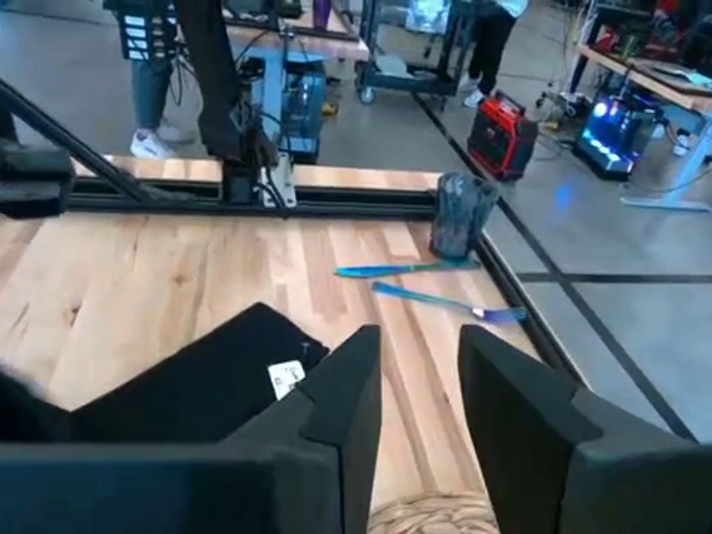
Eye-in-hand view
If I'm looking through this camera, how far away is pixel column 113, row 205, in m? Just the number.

0.71

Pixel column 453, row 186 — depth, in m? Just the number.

0.70

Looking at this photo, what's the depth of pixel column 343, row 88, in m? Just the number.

4.16

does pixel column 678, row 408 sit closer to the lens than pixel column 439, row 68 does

Yes

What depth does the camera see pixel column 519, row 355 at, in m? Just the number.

0.09

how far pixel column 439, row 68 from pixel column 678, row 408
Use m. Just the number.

3.38

